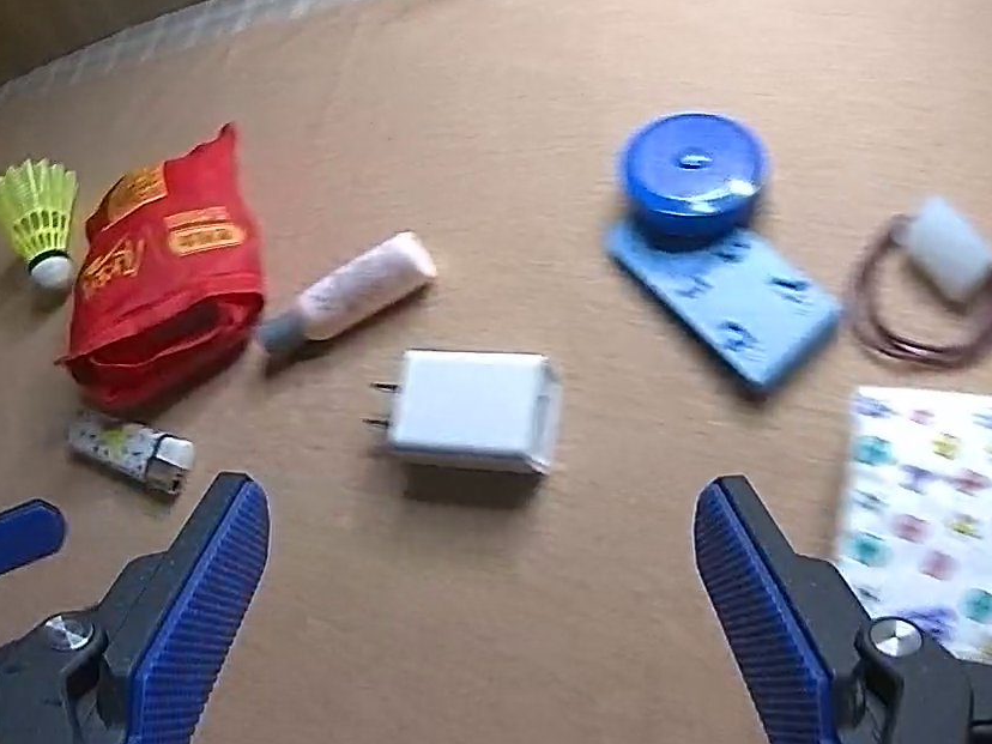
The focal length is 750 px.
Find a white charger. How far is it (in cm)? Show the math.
Pixel: (475, 429)
Opposite edges: (466, 469), (481, 352)
Size in the image = sqrt((481 - 466)**2 + (469 - 352)**2) = 118 px
Actual size ~ 3.6 cm
Depth = focal length * actual size / size in the image = 750 * 3.6 / 118 = 22.9 cm
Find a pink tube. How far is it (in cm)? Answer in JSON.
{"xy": [348, 292], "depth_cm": 27.4}
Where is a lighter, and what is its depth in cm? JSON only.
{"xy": [131, 452], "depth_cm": 29.5}
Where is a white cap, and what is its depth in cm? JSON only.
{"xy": [948, 245], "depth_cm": 19.3}
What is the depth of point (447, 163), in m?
0.31
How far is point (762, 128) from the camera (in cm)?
25.3
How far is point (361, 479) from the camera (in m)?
0.26
